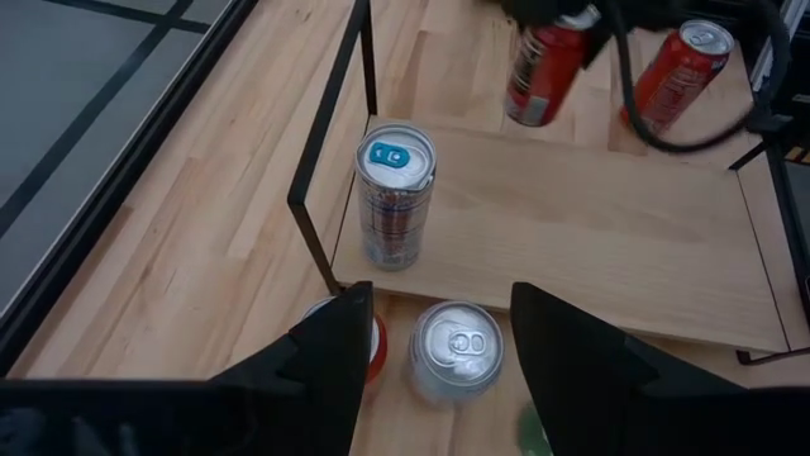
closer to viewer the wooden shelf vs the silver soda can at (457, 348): The silver soda can.
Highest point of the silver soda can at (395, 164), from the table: 18 cm.
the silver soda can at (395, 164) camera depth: 26 cm.
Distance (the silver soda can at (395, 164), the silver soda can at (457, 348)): 13 cm.
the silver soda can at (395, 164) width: 5 cm.
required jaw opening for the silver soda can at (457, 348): 6 cm.
